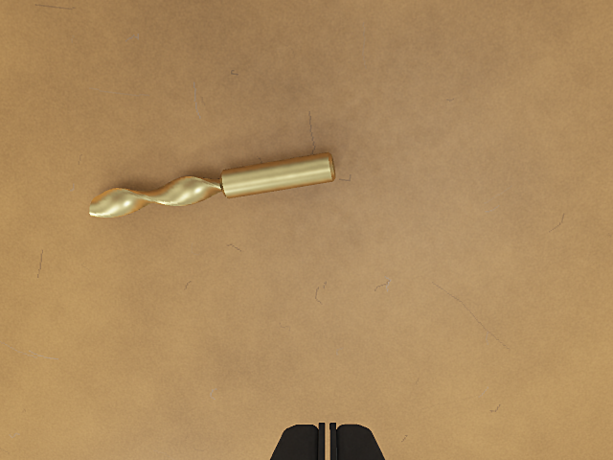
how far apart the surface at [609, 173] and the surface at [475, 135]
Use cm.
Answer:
4.0 cm
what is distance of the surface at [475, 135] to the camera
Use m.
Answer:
0.165 m
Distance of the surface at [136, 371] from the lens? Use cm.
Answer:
19.6 cm
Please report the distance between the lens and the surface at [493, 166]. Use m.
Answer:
0.167 m
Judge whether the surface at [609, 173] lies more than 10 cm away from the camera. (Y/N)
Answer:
Y
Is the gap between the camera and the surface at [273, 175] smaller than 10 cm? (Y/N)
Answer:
N
